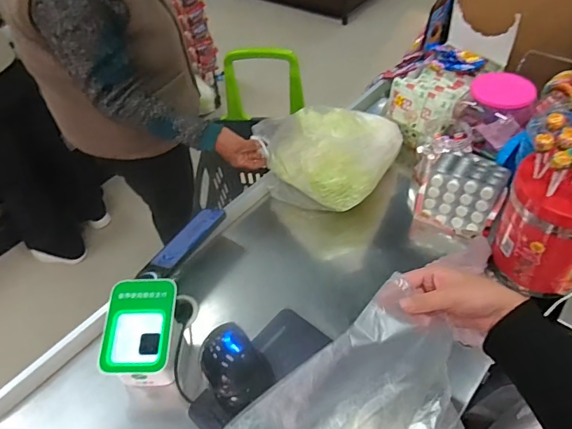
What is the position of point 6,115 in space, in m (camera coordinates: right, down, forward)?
(-1.023, -0.363, 1.607)

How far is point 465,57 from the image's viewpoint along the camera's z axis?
3.231 ft

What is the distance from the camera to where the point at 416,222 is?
2.827 ft

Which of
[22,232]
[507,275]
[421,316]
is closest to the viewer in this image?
[421,316]

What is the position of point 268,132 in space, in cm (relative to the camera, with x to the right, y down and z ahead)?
(-3.9, -18.0, 96.1)

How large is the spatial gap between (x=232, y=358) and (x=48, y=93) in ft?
2.730

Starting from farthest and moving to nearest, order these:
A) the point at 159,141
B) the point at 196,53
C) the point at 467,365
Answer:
the point at 196,53
the point at 159,141
the point at 467,365

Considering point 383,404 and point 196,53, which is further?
point 196,53

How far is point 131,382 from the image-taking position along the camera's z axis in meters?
0.688

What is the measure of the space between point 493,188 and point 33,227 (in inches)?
73.47

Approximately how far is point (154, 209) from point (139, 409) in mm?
919

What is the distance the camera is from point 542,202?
61.9 centimetres

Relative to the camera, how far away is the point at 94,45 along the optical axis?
2.792 feet

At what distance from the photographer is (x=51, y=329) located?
2014 millimetres

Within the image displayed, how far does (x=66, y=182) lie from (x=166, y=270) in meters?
1.349

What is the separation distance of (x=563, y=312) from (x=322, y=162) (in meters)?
0.465

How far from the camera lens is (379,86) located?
1.163m

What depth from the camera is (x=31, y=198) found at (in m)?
1.847

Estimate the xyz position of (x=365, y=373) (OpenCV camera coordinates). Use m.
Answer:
(0.082, 0.165, 0.453)

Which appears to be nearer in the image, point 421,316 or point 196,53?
point 421,316

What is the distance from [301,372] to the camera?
0.445m

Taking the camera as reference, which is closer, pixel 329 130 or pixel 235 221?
pixel 329 130

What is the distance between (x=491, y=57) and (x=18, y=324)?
214.2 cm
